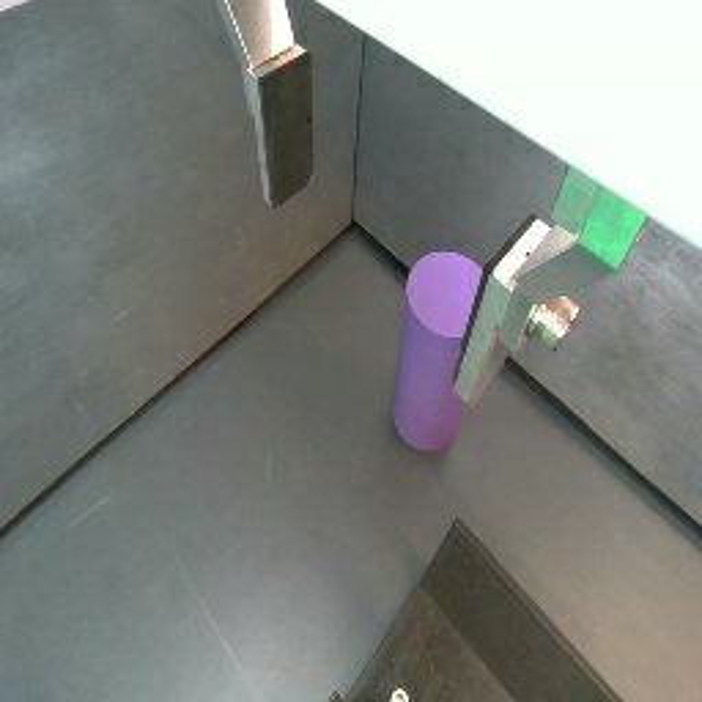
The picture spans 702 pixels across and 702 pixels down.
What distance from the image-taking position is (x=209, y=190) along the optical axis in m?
0.34

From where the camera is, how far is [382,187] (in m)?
0.39

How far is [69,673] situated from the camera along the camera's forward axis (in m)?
0.25

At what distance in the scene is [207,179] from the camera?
13.23 inches

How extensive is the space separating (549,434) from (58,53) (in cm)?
39.5

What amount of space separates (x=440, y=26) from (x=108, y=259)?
29.3 cm

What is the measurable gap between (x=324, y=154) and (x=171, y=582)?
28.7cm

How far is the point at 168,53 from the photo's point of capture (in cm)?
31.7

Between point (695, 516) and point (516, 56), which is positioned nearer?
point (516, 56)

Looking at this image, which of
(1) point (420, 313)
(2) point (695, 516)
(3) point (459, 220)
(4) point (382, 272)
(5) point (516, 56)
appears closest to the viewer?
(5) point (516, 56)

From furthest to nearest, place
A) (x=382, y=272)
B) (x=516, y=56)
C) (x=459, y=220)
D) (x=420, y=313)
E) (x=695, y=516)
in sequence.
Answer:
1. (x=382, y=272)
2. (x=459, y=220)
3. (x=695, y=516)
4. (x=420, y=313)
5. (x=516, y=56)

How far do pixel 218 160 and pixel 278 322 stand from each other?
108 mm

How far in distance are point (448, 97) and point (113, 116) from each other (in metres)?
0.26

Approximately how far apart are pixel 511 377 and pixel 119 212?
1.013 feet

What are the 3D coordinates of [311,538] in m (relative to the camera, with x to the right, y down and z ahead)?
(-0.021, 0.091, 0.283)

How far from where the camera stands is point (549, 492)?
29.7cm

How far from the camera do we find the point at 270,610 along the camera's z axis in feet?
0.86

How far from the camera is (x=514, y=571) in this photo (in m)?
0.27

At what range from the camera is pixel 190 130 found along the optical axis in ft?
1.08

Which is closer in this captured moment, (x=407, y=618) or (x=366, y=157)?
(x=407, y=618)

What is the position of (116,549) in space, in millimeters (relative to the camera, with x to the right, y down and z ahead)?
(-148, 96, 279)

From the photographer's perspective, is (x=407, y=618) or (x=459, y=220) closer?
(x=407, y=618)

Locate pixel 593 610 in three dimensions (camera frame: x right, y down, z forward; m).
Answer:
(0.155, 0.119, 0.262)
